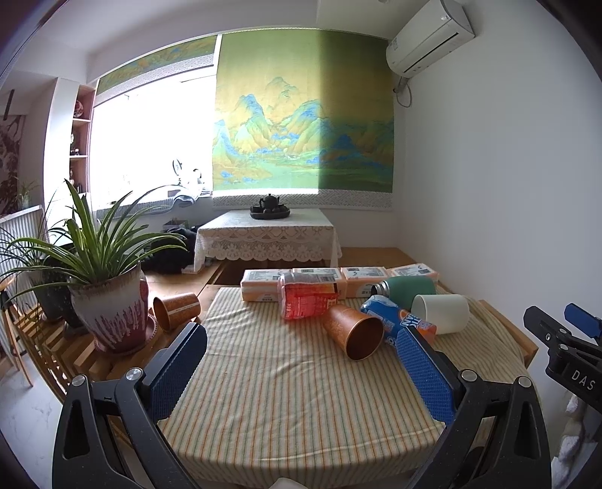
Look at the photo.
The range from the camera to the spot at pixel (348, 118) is 1.582 m.
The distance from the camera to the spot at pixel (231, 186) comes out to 1.732 m.
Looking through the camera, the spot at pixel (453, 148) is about 1.059 m away.
